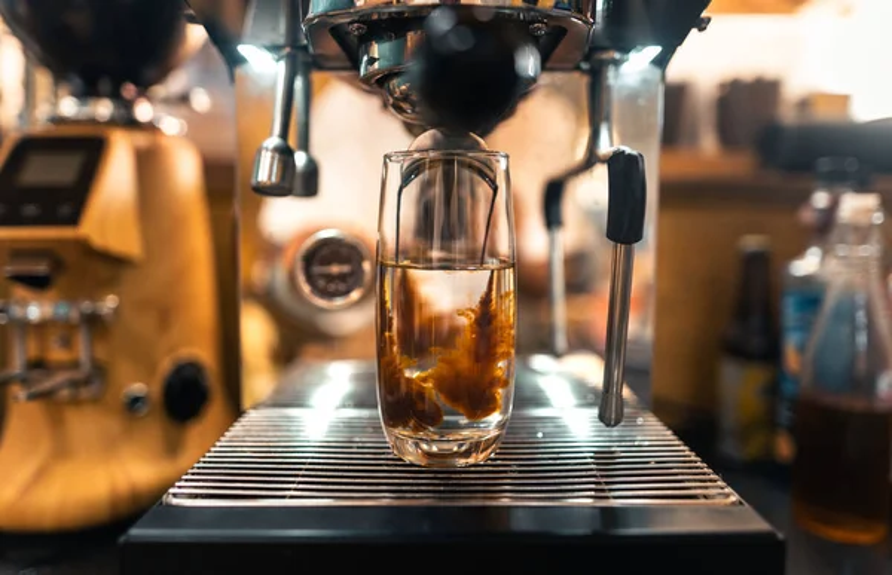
Q: Out of the brown liquid bottle at (846, 390) and the glass bottle at (806, 288), which one is the farther away? Tell me briefly.
A: The glass bottle sits farther back.
Q: Say the depth of the steam wand at (616, 231). Use centimetres. Tell me briefly.
A: Roughly 44.8 cm from the viewpoint.
Q: Of the clear glass cup and pixel (787, 112), is the latter farther from the camera? Return a boolean.
A: True
Q: How far does the glass bottle at (806, 288) sit from the steam wand at (616, 231)? Use centimetres. Tell me briefly.
A: I'd say 32.0 cm.
Q: Find the distance between pixel (458, 395) and the clear glass cup at (445, 305). Use centimetres. Tell me briefly.
A: Looks like 4.0 cm.
Q: Tell me whether pixel (830, 425) is closer to the camera than pixel (205, 122). Return a boolean.
A: True
